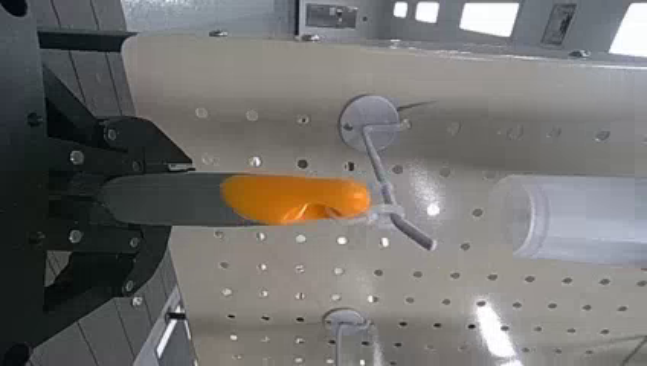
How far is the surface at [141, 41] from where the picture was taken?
168mm

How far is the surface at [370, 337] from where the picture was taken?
288mm

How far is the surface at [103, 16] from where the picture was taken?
555mm

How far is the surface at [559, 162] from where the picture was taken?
200mm

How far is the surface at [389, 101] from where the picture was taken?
182mm

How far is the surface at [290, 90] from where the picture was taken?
180mm

